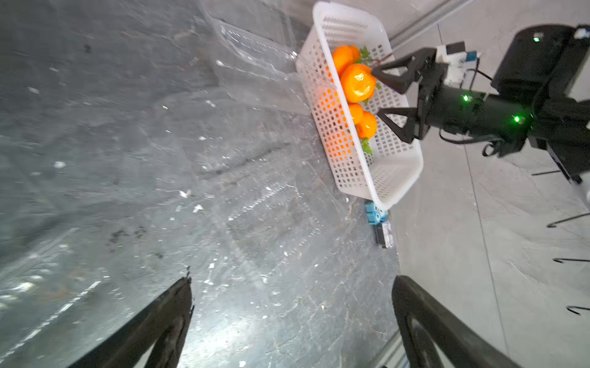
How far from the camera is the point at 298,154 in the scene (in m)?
0.40

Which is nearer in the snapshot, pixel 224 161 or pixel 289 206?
pixel 224 161

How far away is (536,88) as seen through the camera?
0.24 metres

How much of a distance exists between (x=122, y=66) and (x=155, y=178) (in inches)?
5.05

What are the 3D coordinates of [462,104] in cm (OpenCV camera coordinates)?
(22.8, -9.1, 27.9)

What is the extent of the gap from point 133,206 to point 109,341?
0.21 meters

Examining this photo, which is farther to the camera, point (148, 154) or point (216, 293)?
point (216, 293)

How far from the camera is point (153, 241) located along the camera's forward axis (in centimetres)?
23.5

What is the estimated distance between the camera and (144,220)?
23.3 centimetres

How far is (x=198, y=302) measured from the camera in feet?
0.83

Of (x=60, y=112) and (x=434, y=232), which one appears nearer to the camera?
(x=60, y=112)

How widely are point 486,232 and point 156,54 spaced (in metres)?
0.72

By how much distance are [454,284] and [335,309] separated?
0.37m

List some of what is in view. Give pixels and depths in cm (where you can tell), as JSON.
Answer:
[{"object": "grey floor", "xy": [96, 159], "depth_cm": 21.5}, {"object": "clear containers", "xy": [255, 55]}]

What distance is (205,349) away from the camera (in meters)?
0.25

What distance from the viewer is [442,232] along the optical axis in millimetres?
550

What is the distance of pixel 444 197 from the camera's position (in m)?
0.54

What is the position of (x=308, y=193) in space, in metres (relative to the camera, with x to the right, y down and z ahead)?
(0.028, 0.031, 0.395)
